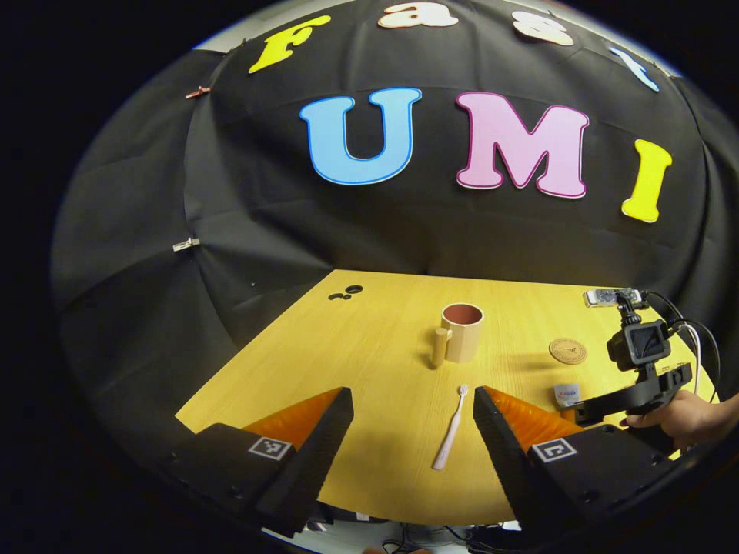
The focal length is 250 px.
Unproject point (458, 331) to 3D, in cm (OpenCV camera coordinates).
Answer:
(14.0, 9.9, 36.7)

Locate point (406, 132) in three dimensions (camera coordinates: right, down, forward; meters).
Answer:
(0.069, -0.399, 0.501)

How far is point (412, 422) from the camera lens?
0.29 metres

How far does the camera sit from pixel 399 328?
0.52m

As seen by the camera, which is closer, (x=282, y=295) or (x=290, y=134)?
(x=290, y=134)

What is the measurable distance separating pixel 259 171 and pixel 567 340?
3.247ft

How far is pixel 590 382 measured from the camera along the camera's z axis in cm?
26.5

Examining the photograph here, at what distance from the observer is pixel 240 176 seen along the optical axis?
684 millimetres

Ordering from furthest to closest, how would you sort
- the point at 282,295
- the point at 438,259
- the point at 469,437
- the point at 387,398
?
the point at 282,295, the point at 438,259, the point at 387,398, the point at 469,437

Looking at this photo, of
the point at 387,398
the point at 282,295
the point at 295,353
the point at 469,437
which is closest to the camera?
the point at 469,437

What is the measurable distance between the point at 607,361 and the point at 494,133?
24.73 inches

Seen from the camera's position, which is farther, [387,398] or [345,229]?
[345,229]

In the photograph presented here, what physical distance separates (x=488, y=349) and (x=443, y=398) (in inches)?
6.15

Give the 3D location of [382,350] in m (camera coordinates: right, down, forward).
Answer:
(0.021, 0.160, 0.455)

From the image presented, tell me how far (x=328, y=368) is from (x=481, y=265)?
1.672 feet

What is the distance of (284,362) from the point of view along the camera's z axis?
1.433ft

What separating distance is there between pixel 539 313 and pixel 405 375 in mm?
378

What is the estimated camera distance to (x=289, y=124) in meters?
0.56

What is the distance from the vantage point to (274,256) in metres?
0.78

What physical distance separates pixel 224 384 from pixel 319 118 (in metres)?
0.74

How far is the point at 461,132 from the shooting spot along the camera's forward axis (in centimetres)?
45.9

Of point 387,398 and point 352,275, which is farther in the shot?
point 352,275

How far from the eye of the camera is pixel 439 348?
369 mm
